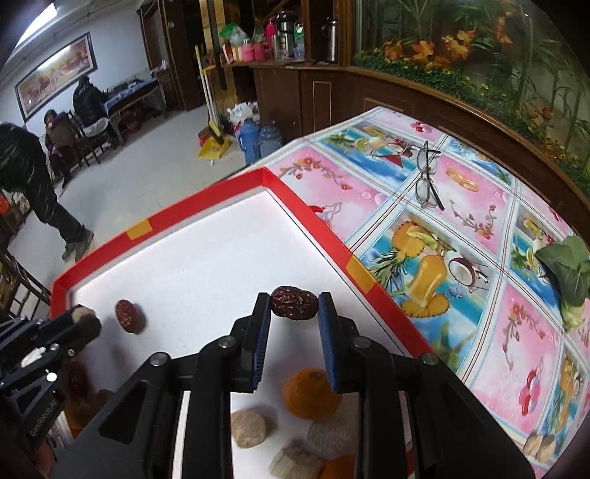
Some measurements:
Please tell me whether point column 381, row 145 or the wrinkled dark red date @ column 294, row 302 is farther from the camera.
[a] the wrinkled dark red date @ column 294, row 302
[b] point column 381, row 145
[b] point column 381, row 145
Which is closer to where the photo was taken from, point column 313, row 323 or point column 102, row 171?
[a] point column 102, row 171
[b] point column 313, row 323
[b] point column 313, row 323
the camera and point column 246, row 261 more than 40 centimetres apart?
[a] Yes
[b] No
[b] No
From this vantage point, how far off is point column 448, row 245?
[a] 18.1 centimetres
[b] 26.7 centimetres
[a] 18.1 centimetres
What depth does the camera see point column 129, row 183 at?
[a] 46.8 centimetres
[b] 312.0 centimetres
[c] 165.8 centimetres
[d] 88.1 centimetres
[c] 165.8 centimetres
depth from camera for point column 213, row 118
[a] 82.2 centimetres
[b] 329.5 centimetres
[c] 41.1 centimetres
[d] 164.6 centimetres
[d] 164.6 centimetres
How far is the wrinkled dark red date @ column 294, row 302 located from point column 313, row 323?
[a] 1.8 centimetres
[b] 2.9 centimetres
[b] 2.9 centimetres
